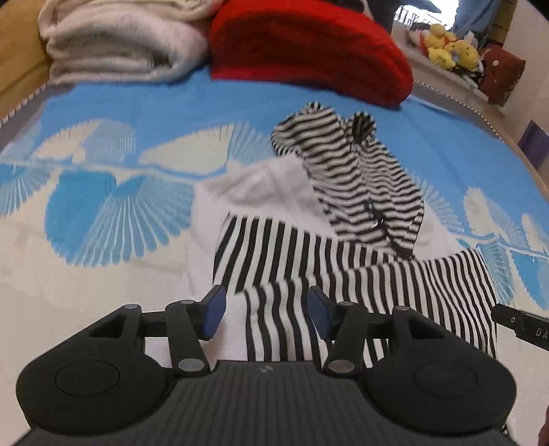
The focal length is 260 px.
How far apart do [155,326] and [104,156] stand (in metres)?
0.39

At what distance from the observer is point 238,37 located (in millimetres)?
478

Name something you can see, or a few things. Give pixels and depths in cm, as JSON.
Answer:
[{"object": "folded red blanket", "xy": [308, 51], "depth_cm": 51.1}, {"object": "folded white blanket", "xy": [116, 45], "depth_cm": 45.1}, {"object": "small black-and-white striped garment", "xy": [343, 240], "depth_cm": 31.5}]

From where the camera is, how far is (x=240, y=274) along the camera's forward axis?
263 millimetres

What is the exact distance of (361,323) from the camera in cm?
8.2

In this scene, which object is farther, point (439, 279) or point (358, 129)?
point (358, 129)

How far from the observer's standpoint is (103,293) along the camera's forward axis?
228 mm

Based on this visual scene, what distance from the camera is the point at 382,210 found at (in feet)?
1.14

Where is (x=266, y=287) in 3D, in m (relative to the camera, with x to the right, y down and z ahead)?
(-0.001, 0.061, 0.259)

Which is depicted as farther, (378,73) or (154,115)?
(378,73)

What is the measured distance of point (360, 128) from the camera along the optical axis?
1.400 feet

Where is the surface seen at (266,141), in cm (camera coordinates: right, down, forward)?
(-0.2, -14.9, 42.1)

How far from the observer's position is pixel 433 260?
0.978ft

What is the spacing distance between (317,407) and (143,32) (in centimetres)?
70.3

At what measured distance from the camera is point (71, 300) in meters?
0.21

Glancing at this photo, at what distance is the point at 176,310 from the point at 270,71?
2.126 feet

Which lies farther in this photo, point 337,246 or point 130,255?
point 337,246

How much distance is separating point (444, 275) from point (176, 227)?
14.13 inches
